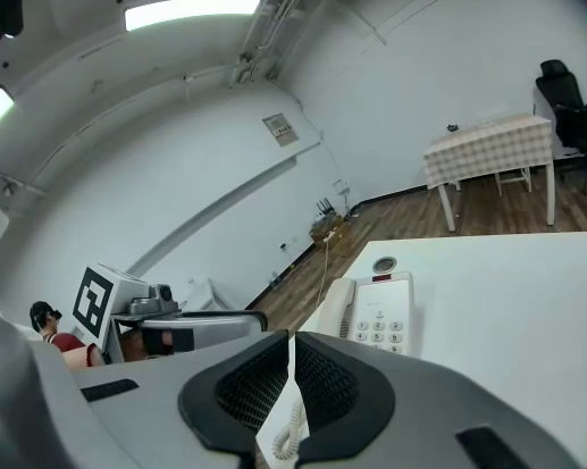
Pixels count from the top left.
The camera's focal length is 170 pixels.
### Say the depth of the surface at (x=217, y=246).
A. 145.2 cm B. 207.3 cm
B

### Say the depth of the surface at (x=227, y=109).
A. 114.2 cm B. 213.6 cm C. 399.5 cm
B

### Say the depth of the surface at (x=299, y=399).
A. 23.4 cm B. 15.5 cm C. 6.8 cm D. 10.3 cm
A

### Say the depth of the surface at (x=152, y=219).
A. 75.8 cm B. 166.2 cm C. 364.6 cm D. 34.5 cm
B

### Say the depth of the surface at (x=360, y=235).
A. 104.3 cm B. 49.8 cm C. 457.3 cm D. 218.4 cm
D

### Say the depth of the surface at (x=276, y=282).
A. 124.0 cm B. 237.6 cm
B

